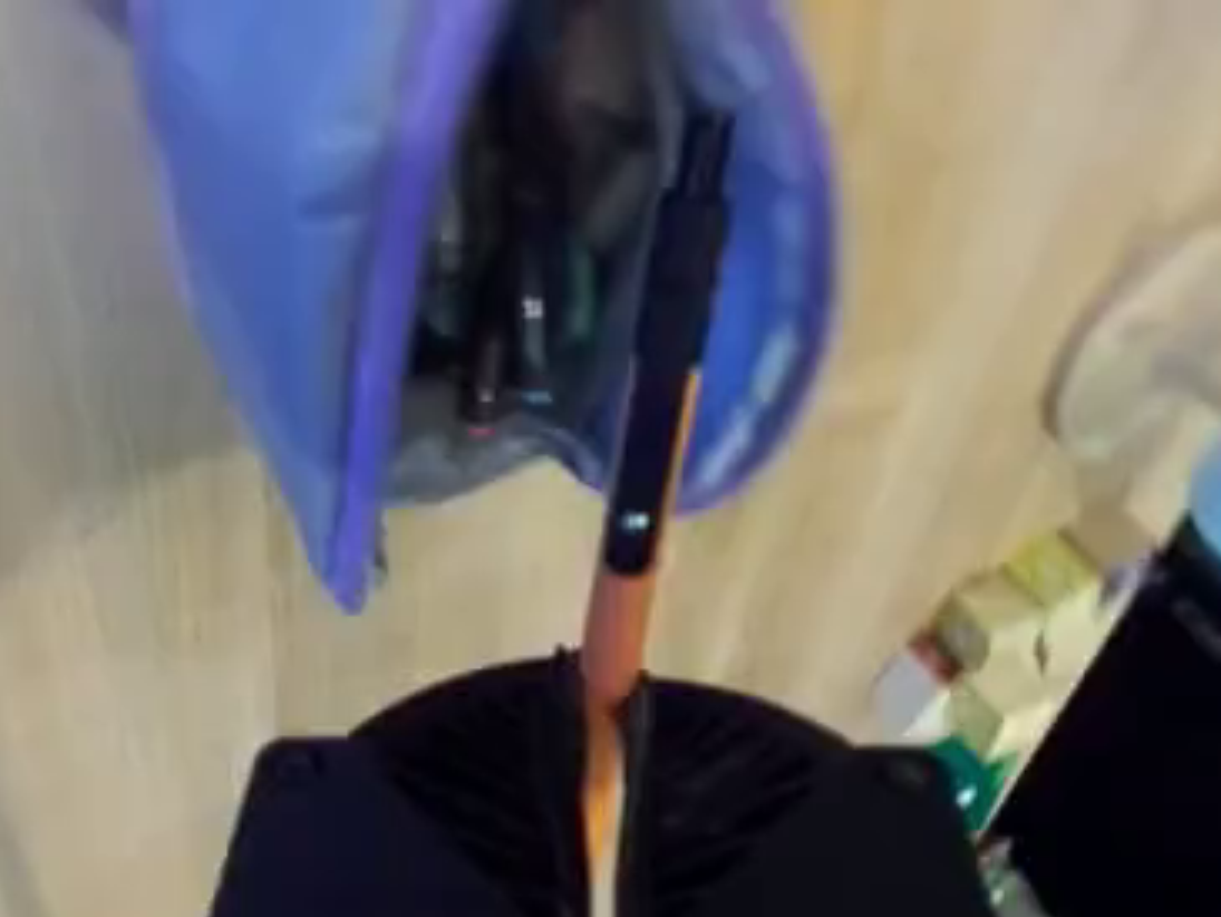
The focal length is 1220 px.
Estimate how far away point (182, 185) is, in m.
0.22
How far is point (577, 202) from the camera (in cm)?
26.3
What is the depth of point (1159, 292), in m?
0.45
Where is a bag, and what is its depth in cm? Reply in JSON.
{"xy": [416, 145], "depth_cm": 17.4}
